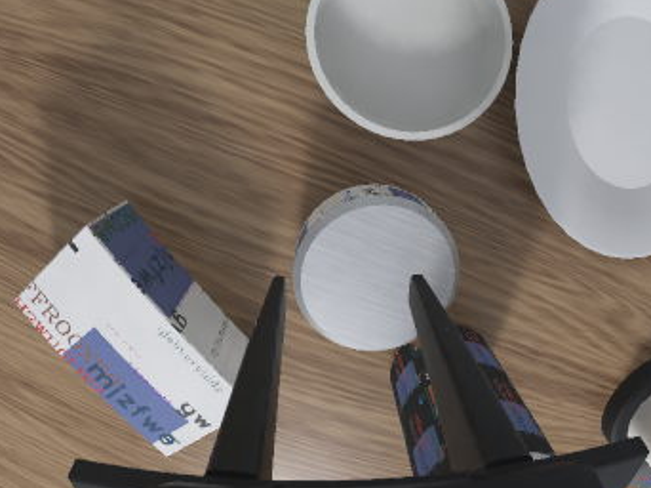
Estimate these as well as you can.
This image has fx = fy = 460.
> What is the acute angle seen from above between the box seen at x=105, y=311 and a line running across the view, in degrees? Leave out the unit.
52
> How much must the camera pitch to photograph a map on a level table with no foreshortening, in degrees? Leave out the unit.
19
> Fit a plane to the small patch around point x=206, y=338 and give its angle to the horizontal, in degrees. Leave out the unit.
90
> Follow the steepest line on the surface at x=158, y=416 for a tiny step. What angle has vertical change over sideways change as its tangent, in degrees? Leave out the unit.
0
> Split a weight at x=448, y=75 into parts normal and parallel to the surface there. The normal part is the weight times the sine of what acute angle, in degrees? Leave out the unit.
90
